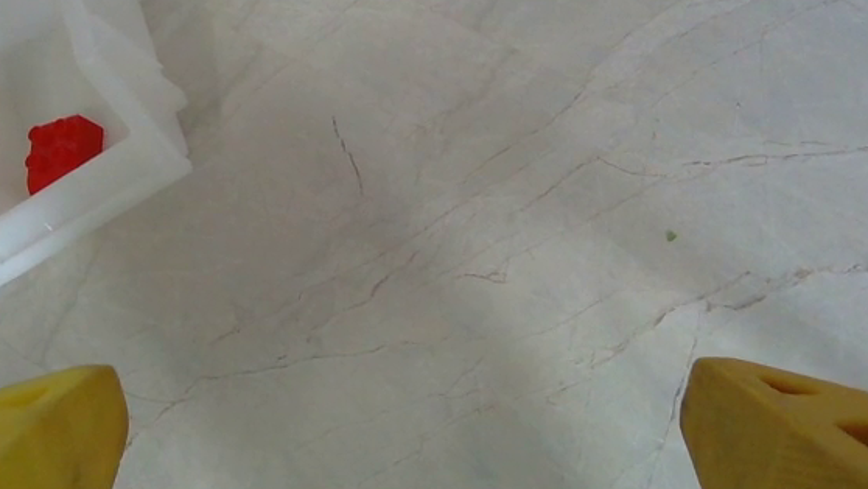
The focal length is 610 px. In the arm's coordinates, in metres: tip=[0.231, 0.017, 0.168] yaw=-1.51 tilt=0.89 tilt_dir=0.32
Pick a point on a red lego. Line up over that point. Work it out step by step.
Red lego: pixel (63, 144)
Where the gripper would land: (527, 406)
Gap right in the picture ~ -0.227 m
Gap up in the picture ~ 0.132 m
Picture right, in the arm's axes = (cos(yaw), sin(yaw)) = (cos(-1.51), sin(-1.51)) = (0.061, -0.998)
Picture up, in the arm's axes = (-sin(yaw), cos(yaw)) = (0.998, 0.061)
Move = gap right * picture right + gap up * picture up = -0.227 * (0.061, -0.998) + 0.132 * (0.998, 0.061) = (0.118, 0.235) m
Target = tip + move = (0.231, 0.017) + (0.118, 0.235) = (0.349, 0.252) m
Length of the move = sqrt(0.118**2 + 0.235**2) = 0.263 m
Already lined up (within 0.02 m)? 0.263 >= 0.02, so no
